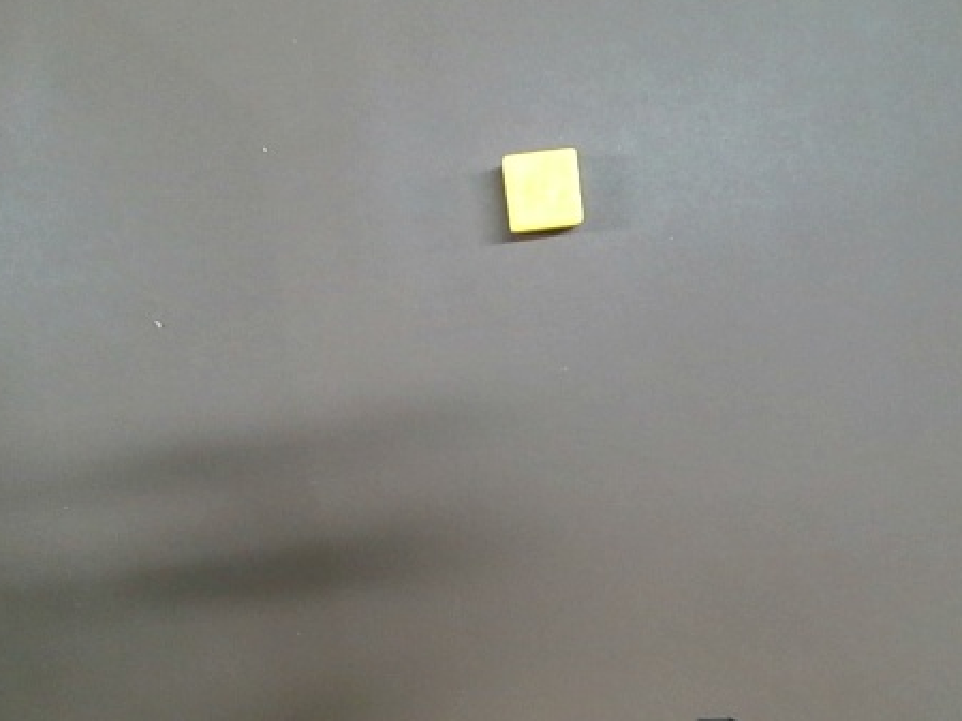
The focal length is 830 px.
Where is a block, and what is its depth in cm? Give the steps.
Location: (544, 193)
Edge pixels: (537, 149), (546, 234)
Size in pixels = √((546 − 537)² + (234 − 149)²) = 85 px
Actual size ≈ 5.6 cm
Distance from the camera = focal length × actual size / size in pixels = 830 × 5.6 / 85 = 54.7 cm
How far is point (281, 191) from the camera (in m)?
0.598
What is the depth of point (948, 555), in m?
0.638
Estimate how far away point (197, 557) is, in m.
0.650
